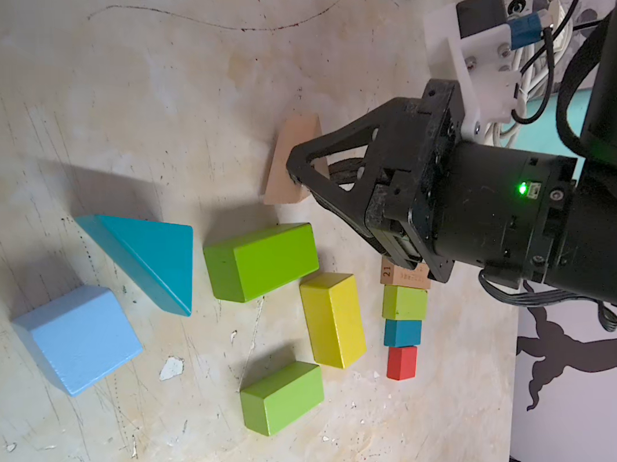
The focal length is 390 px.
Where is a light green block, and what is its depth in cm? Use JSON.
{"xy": [287, 394], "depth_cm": 24.6}
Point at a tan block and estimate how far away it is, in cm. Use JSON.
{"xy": [275, 196], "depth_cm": 24.9}
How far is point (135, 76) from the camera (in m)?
0.19
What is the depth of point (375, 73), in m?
0.34
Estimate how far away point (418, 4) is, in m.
0.40
